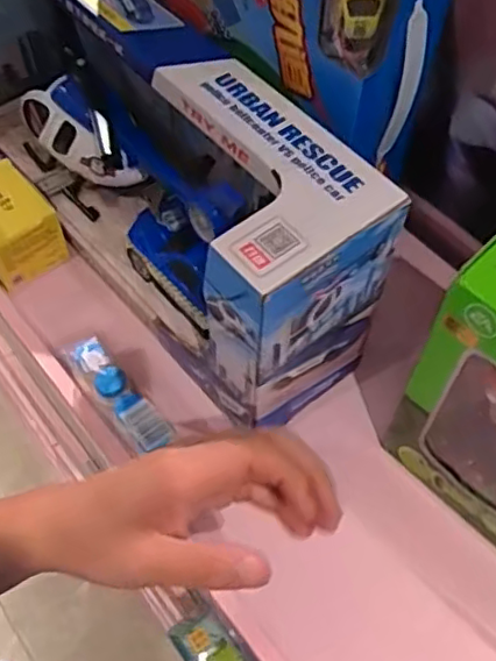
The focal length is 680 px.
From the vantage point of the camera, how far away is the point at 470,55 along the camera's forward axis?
44.7cm

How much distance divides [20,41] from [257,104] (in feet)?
0.971

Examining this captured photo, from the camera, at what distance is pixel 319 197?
1.239 ft

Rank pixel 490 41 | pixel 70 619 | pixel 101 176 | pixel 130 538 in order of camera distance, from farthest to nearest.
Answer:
pixel 70 619, pixel 101 176, pixel 490 41, pixel 130 538

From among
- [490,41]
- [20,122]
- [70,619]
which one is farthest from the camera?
[70,619]

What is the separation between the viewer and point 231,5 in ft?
1.454

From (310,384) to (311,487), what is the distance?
15.6 cm

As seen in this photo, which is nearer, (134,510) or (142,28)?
(134,510)

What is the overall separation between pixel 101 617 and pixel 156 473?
4.626 ft

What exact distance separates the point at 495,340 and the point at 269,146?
6.67 inches

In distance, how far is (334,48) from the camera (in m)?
0.398

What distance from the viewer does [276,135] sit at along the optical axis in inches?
15.85

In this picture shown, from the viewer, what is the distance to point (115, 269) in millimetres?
559

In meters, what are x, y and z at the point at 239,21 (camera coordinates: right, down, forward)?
(-0.006, -0.205, 0.444)

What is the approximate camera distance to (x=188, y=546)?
1.085 ft

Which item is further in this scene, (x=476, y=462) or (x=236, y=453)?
(x=476, y=462)

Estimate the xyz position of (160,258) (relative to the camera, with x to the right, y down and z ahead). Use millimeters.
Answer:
(-65, -54, 510)

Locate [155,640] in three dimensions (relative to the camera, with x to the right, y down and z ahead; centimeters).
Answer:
(-20.4, 68.6, 156.6)

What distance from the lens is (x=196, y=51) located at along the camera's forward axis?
44.0 cm

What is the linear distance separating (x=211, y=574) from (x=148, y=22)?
1.158ft

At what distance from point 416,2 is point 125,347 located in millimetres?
328

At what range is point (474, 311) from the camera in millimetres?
340

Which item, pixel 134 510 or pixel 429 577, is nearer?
pixel 134 510
